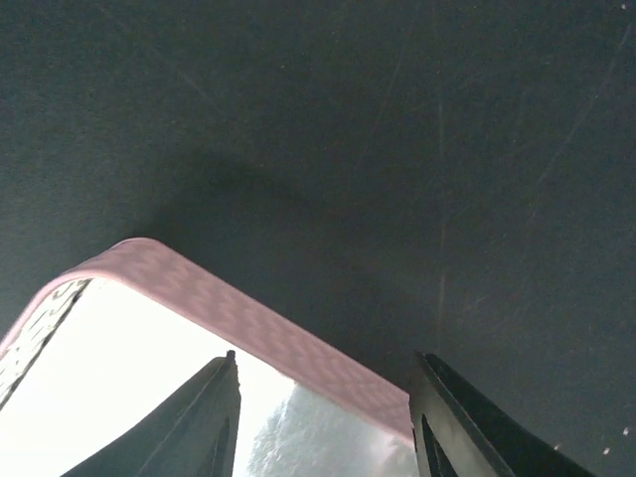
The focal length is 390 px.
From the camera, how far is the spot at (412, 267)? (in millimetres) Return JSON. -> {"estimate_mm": 154}
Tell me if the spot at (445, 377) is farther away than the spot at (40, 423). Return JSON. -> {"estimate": false}
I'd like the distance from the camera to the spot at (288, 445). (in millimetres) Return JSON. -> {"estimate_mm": 151}
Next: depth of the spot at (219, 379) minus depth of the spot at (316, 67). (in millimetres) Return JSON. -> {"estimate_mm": -52}
